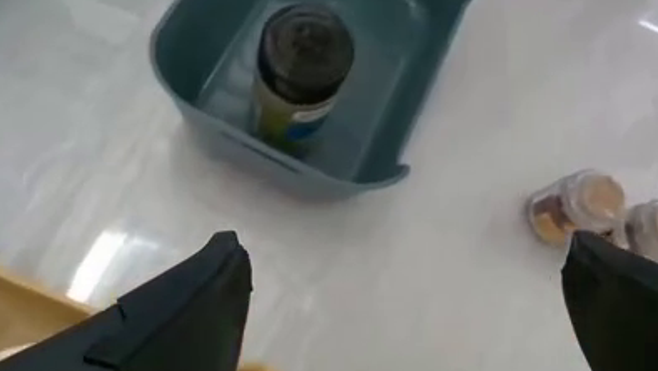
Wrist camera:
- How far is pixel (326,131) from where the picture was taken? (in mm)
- approximately 349 millimetres
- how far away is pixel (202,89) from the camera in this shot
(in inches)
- approximately 13.1 inches
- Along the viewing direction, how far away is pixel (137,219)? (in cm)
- approximately 31.2 centimetres
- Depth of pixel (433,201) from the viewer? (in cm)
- approximately 35.6 centimetres
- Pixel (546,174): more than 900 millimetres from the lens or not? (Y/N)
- N
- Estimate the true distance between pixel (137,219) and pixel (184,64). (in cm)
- approximately 9.2 centimetres
